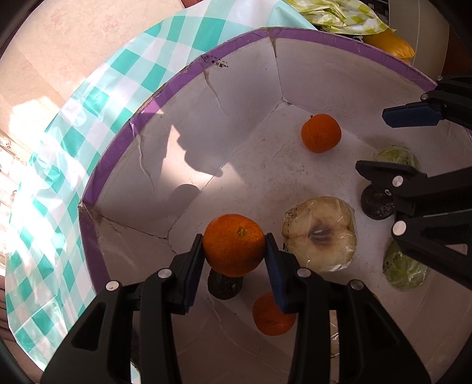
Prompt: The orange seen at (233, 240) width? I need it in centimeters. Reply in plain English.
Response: Approximately 3.8 cm.

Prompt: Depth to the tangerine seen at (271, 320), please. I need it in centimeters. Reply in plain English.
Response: It's roughly 10.9 cm from the lens.

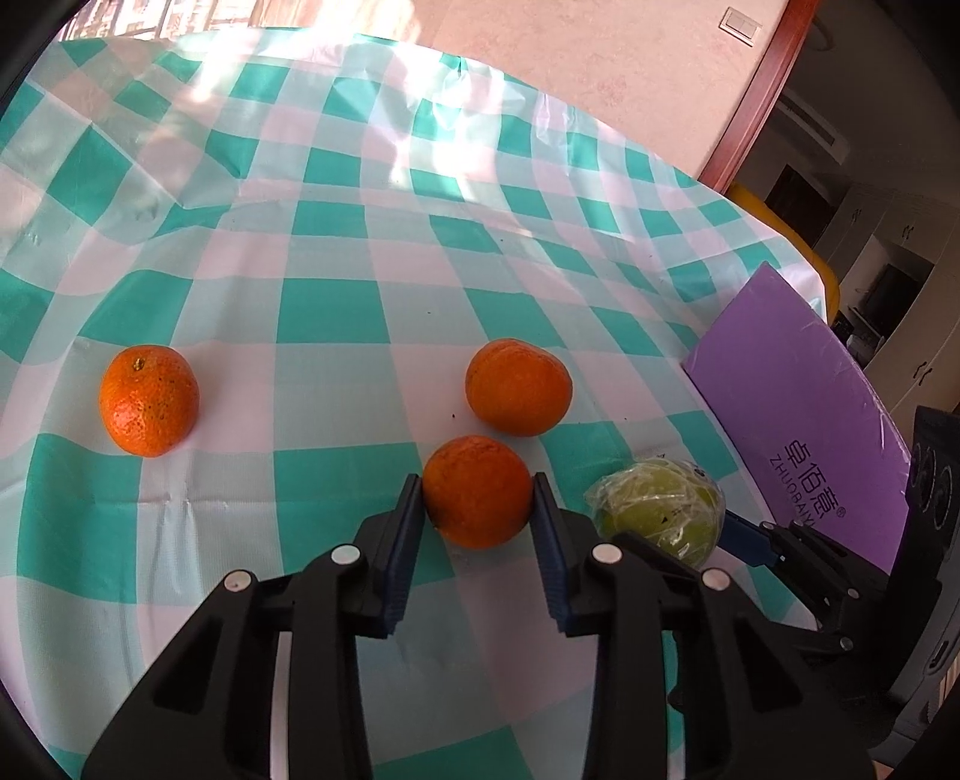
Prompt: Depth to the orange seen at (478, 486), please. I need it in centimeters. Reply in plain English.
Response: It's roughly 10.5 cm from the lens.

